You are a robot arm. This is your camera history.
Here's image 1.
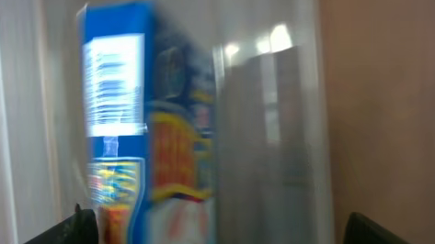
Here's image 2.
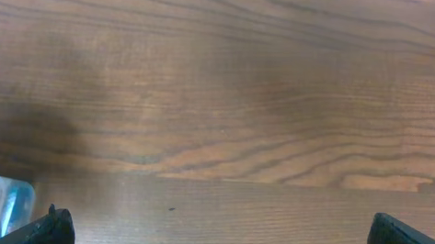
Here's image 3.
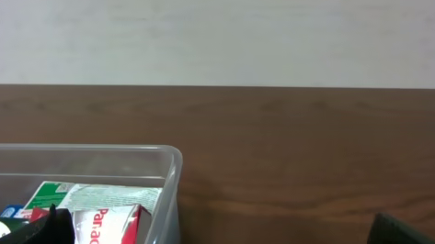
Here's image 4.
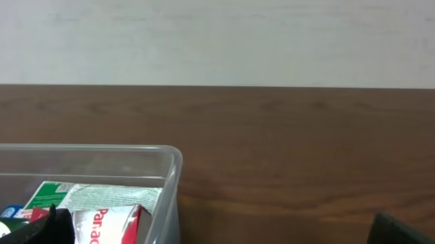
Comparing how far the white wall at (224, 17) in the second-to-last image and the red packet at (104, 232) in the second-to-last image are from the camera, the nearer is the red packet.
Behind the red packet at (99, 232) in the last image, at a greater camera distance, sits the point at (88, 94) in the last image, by 419 mm.
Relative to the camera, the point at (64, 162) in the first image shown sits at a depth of 189 mm.
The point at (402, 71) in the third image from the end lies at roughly 413 mm from the camera.
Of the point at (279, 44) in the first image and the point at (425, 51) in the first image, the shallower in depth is the point at (279, 44) in the first image.
